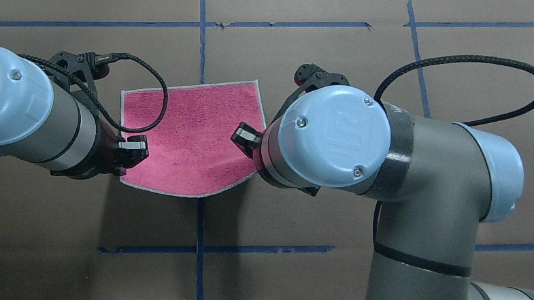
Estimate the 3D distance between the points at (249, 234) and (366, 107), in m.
0.464
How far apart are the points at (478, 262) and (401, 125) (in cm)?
52.3
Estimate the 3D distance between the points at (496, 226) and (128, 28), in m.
0.714
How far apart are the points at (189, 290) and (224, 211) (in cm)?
13.1
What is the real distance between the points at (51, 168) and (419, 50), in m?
0.695
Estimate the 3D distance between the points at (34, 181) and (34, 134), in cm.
44.6
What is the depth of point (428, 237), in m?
0.368
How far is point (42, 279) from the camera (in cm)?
73.8
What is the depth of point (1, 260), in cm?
74.5
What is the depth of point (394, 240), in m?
0.383
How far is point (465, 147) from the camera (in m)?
0.379
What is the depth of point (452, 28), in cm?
89.6
